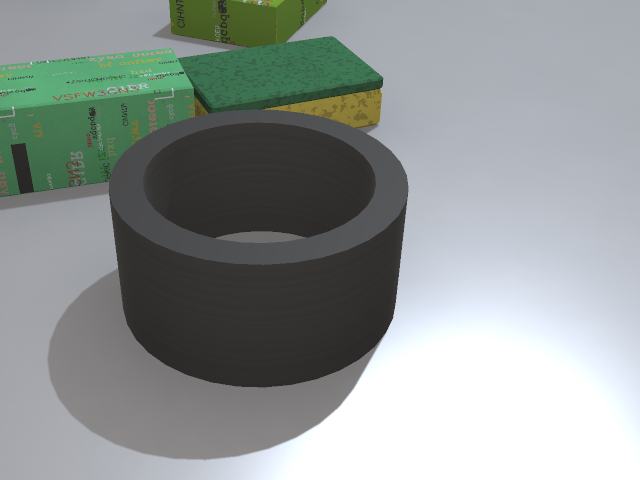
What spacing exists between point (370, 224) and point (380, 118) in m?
0.174

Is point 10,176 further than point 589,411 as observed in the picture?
Yes

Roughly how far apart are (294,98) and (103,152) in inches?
3.49

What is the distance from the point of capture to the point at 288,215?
334 mm

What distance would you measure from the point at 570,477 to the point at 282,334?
9.2cm

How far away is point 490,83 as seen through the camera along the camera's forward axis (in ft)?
1.518

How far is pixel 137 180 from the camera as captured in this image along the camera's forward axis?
0.905 ft

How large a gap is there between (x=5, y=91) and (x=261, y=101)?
10.7cm

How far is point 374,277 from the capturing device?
0.872ft

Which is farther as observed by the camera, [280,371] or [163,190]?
[163,190]

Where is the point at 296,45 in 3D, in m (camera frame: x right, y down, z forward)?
(-0.012, -0.098, 0.430)

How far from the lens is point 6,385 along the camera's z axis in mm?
266

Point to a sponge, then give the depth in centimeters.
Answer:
(288, 81), 39.5 centimeters

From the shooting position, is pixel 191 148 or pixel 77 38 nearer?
pixel 191 148

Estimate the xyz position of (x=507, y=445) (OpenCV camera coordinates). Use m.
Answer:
(0.055, 0.061, 0.253)

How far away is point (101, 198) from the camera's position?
0.355 m

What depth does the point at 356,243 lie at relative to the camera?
0.252 m

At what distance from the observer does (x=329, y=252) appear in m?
0.247
